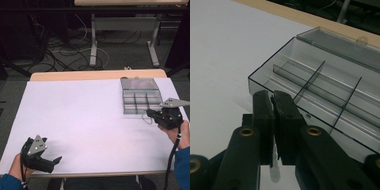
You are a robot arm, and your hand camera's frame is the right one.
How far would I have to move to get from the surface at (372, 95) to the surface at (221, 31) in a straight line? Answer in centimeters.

roughly 31.6 centimeters

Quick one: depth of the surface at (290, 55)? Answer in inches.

roughly 12.5 inches

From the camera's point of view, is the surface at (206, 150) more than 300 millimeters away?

no

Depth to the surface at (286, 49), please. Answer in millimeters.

roughly 290 millimeters

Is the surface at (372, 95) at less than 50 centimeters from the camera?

yes

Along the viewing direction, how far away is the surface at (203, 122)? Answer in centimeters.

roughly 22.1 centimeters

